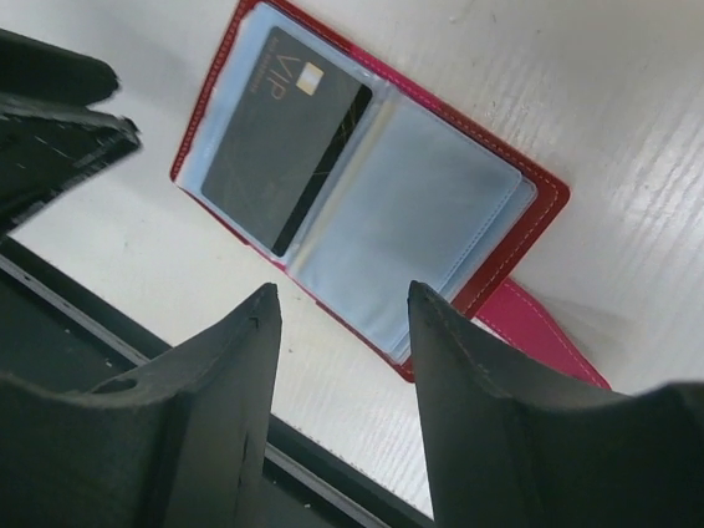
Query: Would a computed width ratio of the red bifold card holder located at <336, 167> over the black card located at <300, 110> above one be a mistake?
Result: no
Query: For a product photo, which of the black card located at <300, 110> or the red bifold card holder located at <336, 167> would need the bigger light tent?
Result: the red bifold card holder
